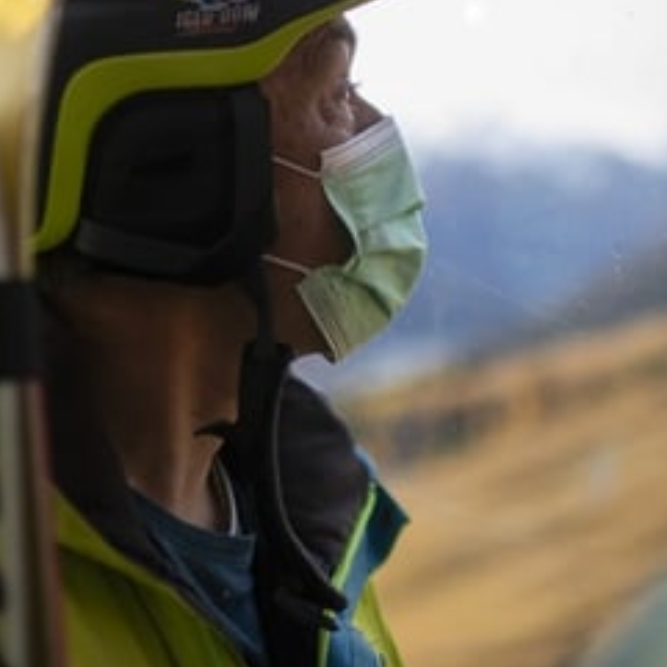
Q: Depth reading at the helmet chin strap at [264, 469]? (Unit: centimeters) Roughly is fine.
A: around 212 centimetres
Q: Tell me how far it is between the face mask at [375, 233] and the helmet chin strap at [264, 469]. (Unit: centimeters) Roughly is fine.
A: around 14 centimetres
